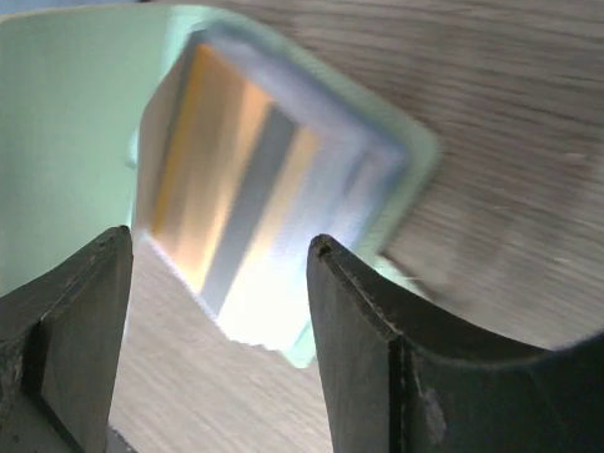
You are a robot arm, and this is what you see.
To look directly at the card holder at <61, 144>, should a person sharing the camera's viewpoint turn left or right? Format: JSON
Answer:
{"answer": "left"}
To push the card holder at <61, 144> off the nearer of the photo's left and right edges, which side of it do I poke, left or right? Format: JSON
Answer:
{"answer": "right"}
